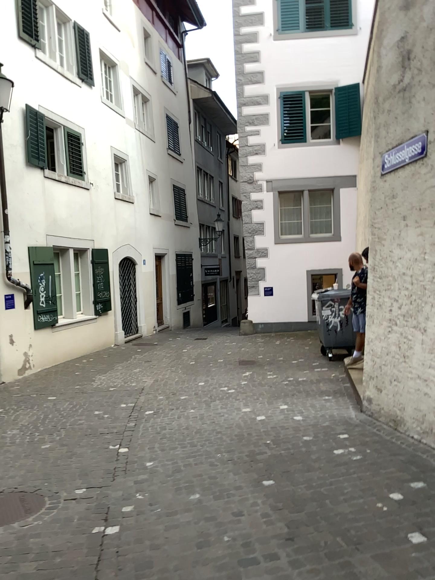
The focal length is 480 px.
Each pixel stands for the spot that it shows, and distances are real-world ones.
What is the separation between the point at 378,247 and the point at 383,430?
1.83 m

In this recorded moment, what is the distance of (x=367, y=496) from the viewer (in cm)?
331

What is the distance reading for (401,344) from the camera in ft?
14.8

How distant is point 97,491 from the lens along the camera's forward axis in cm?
375

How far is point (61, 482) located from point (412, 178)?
404 centimetres

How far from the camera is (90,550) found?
2846 millimetres

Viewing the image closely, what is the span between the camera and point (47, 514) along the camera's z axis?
334cm

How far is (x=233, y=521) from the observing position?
3.07 metres

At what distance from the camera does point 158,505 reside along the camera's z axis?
3420 millimetres

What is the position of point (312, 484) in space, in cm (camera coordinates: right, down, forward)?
(71, 149, 357)

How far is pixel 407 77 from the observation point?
450cm

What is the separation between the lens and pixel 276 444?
4637 mm

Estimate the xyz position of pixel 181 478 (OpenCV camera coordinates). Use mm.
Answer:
(-288, 1588, 3928)

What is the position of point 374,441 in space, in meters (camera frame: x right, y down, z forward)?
(1.46, 1.47, 4.48)

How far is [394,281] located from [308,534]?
2.65 m
